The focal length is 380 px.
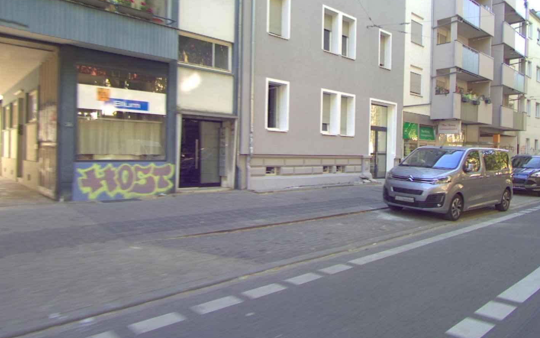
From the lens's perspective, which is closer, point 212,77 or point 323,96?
point 212,77

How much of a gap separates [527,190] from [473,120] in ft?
29.2

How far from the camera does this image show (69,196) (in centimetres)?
944

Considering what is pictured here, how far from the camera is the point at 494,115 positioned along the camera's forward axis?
81.0 feet

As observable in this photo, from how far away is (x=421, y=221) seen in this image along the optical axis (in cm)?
922

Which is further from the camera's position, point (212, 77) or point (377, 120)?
point (377, 120)

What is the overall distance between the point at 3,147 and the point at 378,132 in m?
18.3

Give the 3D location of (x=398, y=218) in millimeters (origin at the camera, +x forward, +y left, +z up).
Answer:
(9467, -3174, -1170)

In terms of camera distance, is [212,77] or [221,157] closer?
[212,77]

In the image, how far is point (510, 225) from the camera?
8.82 m

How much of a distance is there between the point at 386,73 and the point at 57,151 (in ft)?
48.8

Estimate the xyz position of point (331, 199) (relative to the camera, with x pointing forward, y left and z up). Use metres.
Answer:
(11.64, -1.86, -0.89)

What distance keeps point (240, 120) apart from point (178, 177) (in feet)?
9.54

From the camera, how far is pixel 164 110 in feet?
36.4

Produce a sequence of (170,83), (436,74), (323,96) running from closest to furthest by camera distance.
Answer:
1. (170,83)
2. (323,96)
3. (436,74)

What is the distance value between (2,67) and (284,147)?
9.79m

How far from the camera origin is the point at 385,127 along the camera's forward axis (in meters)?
19.4

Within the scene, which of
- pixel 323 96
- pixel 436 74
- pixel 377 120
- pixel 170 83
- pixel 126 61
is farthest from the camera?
pixel 436 74

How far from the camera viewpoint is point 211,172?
13.0 metres

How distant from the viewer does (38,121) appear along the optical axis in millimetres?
10721

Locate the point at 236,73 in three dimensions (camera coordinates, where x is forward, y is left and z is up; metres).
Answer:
(12.66, 1.14, 3.11)

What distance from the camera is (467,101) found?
21.7 m

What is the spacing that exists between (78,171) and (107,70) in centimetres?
306
